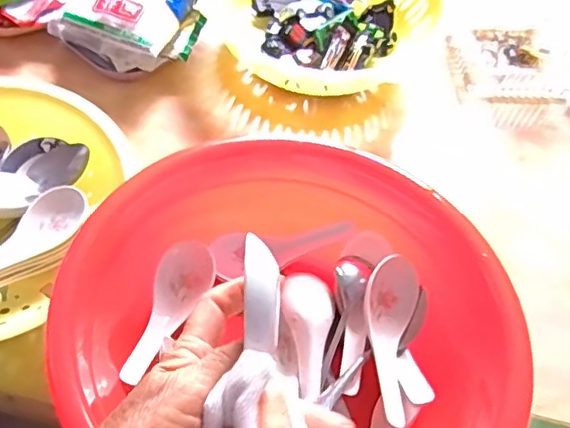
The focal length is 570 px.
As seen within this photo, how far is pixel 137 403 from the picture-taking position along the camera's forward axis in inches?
10.28

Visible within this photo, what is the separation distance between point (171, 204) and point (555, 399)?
330 millimetres

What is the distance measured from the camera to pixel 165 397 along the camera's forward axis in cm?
26.1

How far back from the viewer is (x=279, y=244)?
480mm

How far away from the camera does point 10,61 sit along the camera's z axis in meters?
0.598

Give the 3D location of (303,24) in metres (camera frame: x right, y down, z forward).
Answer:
(0.014, -0.192, 0.632)

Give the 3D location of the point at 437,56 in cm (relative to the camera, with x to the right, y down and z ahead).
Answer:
(16.1, -16.9, 69.7)

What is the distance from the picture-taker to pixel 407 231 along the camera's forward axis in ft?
1.495

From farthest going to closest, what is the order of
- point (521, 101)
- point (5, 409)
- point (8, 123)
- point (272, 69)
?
point (521, 101)
point (272, 69)
point (8, 123)
point (5, 409)

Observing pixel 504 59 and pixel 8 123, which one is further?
pixel 504 59

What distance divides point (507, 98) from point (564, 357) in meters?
0.292

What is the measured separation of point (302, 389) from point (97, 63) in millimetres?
393

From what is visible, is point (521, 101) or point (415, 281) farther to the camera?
point (521, 101)

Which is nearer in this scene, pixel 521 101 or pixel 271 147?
pixel 271 147

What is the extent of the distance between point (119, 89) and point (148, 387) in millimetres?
414

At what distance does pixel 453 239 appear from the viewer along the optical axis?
43.5 centimetres

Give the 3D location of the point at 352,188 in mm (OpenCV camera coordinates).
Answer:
(49, -18, 462)

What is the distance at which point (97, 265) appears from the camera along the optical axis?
38.6 cm

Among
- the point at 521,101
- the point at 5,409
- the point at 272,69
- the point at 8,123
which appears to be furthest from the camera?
the point at 521,101

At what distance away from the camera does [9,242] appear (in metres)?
0.429

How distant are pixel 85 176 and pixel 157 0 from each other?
8.12 inches

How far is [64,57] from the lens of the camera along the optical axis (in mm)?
607

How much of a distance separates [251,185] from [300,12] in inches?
10.23
